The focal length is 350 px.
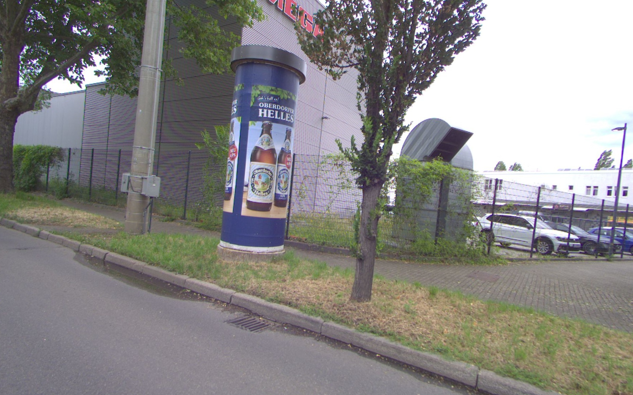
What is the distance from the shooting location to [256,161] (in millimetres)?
7062

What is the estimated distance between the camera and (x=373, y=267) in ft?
16.0

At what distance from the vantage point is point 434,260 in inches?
396

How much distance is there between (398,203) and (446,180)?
5.84 feet

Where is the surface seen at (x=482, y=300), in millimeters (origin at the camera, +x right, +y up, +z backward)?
(3083, -1837, -6351)

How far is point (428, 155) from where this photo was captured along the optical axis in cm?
1114

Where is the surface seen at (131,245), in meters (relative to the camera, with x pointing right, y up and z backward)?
(-4.01, -1.00, -7.76)

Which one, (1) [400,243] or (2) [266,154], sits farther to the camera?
(1) [400,243]

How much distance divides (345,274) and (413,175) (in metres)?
4.24

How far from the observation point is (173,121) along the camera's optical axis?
19.0 m

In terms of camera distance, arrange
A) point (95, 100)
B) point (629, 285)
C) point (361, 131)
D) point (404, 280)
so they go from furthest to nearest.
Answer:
1. point (95, 100)
2. point (629, 285)
3. point (404, 280)
4. point (361, 131)

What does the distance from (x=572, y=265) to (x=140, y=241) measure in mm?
14470

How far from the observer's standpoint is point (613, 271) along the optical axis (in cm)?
1214

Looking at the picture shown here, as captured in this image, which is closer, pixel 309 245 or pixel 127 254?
pixel 127 254

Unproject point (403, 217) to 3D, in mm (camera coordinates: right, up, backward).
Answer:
(2490, -539, -9926)

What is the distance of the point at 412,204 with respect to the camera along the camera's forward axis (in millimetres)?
9944

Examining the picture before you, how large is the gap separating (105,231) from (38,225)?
184 cm

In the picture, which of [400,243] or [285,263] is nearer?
[285,263]

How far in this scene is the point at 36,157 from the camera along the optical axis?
20.8 meters

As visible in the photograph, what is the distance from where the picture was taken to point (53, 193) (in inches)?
793

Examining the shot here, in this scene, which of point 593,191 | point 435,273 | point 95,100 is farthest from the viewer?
point 593,191

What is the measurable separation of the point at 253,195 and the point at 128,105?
18.4 m

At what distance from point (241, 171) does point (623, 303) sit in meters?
8.70
